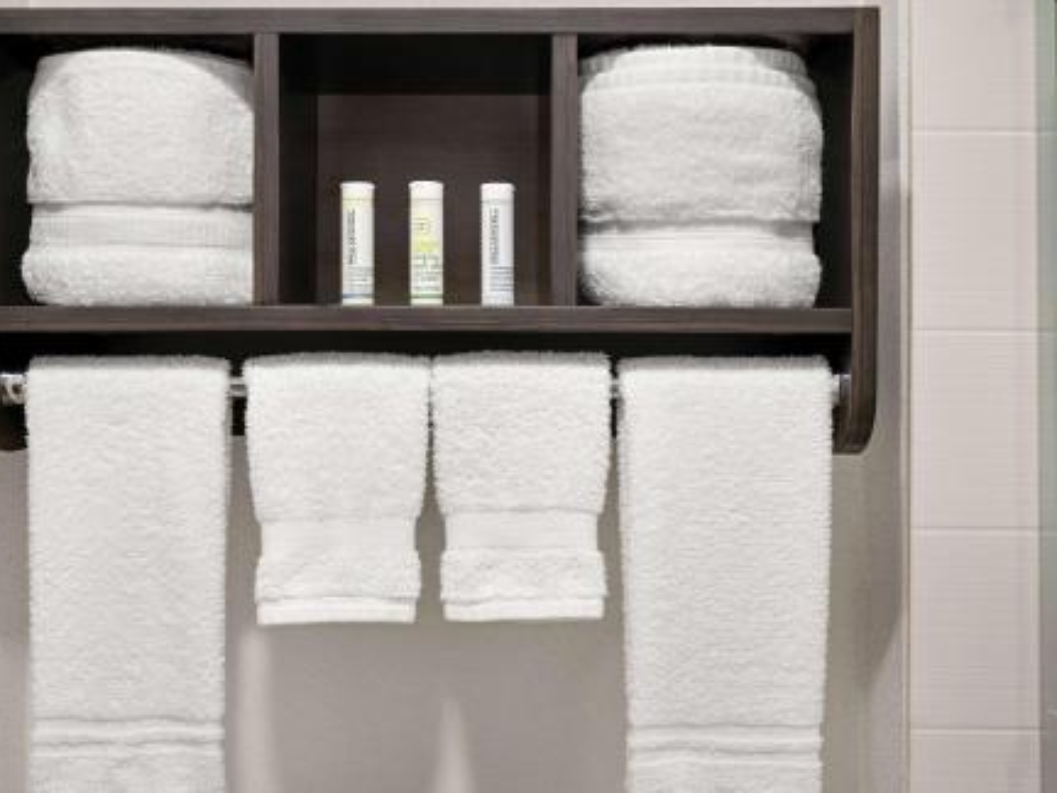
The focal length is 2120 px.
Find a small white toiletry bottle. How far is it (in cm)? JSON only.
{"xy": [426, 243], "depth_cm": 141.9}
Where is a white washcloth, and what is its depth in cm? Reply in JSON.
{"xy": [336, 485], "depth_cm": 139.3}
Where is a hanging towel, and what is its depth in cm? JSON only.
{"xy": [128, 573], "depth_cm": 139.5}
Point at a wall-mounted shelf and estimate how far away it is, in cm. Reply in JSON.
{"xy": [392, 140], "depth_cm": 151.7}
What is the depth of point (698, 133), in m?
1.383
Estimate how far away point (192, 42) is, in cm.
142.7
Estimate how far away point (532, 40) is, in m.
1.411
